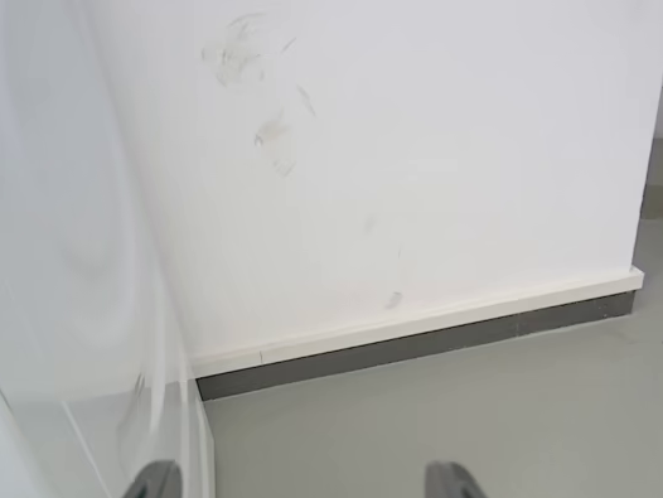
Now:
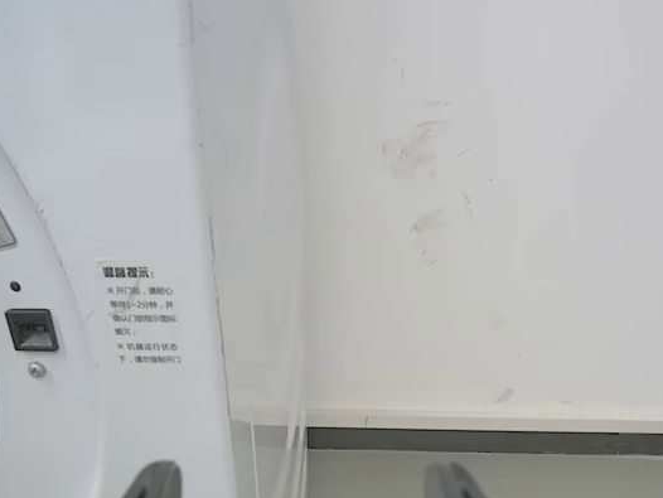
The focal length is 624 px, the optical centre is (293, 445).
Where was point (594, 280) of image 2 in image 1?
[454, 159]
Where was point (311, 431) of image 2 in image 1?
[202, 382]
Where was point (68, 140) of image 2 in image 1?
out of view
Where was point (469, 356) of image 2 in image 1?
[347, 267]
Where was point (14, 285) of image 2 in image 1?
out of view
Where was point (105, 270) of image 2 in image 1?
out of view
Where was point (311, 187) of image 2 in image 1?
[132, 114]
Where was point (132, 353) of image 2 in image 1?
out of view
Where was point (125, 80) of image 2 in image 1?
out of view
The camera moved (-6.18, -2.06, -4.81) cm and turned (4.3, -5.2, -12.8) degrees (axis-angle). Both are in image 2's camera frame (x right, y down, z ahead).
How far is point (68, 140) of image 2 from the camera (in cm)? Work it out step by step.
Same point in image 1: out of view, so can't triangulate
Depth by eye ≈ 24.3 cm
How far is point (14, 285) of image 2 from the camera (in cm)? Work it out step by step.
Same point in image 1: out of view, so can't triangulate
Depth by eye ≈ 30.2 cm
